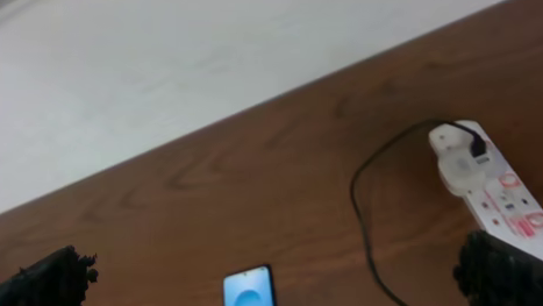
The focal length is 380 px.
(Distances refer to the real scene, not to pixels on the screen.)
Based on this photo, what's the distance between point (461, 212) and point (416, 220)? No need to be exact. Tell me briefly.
Best guess: 54 millimeters.

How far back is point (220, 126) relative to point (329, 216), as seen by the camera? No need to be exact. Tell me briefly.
Just about 187 millimeters.

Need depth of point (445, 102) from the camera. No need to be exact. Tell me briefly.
Estimated at 580 millimeters.

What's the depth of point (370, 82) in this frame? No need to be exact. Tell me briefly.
657 millimeters from the camera.

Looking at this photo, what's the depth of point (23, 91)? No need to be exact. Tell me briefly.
I'd estimate 605 millimeters.

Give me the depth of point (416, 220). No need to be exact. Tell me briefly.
Maybe 504 millimeters.

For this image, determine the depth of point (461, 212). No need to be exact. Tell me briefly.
The camera is 489 millimeters from point (461, 212).

